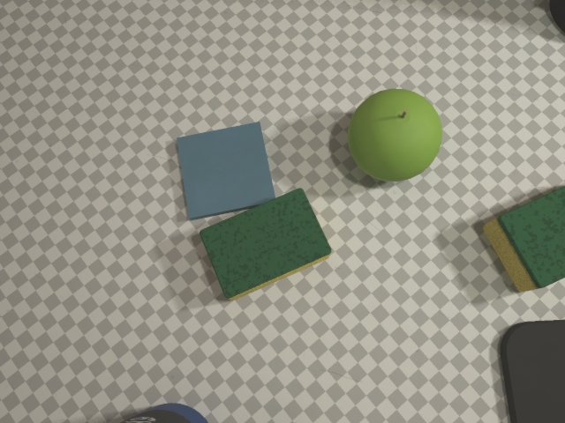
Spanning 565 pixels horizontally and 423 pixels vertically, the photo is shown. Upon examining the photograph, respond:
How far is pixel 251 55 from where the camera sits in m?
0.479

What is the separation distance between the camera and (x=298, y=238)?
1.312ft

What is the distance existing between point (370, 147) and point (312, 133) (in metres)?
0.083

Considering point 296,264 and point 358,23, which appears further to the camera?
point 358,23

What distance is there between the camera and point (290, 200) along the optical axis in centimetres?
40.8

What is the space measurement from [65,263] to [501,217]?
1.220 feet

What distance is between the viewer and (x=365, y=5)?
49.0 centimetres

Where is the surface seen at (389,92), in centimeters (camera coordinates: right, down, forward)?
(8.7, -9.6, 39.4)

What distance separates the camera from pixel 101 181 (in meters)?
0.450

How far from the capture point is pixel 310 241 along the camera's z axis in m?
0.399

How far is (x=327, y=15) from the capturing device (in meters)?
0.488

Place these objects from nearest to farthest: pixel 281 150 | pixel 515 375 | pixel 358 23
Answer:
pixel 515 375 < pixel 281 150 < pixel 358 23

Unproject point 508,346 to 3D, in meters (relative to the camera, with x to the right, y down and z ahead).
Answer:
(0.183, 0.109, 0.394)

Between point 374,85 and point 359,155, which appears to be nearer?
point 359,155

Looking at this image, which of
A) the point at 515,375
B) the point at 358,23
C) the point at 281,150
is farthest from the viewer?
the point at 358,23

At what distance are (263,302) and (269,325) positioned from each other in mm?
20

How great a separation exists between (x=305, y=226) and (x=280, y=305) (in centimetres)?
7.2

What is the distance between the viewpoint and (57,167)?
0.455m

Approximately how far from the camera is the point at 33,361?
41.1cm

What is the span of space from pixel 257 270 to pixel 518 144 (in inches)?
10.50

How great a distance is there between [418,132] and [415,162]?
24 millimetres

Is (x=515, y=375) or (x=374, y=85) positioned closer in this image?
(x=515, y=375)

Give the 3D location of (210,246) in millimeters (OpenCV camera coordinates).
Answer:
(-59, 29, 400)
